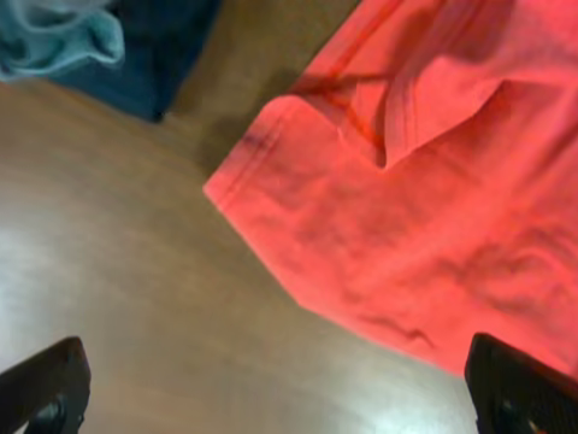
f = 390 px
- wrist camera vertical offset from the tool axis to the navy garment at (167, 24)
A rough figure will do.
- up by 3 inches
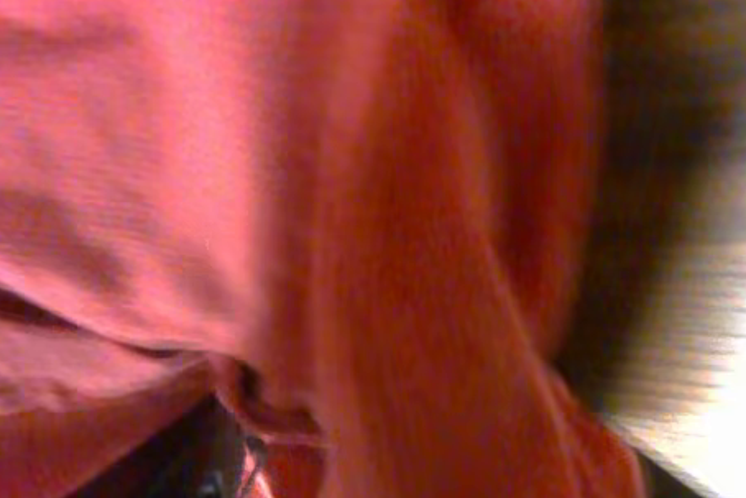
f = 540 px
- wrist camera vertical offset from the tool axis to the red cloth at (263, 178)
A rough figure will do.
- up by 2 inches
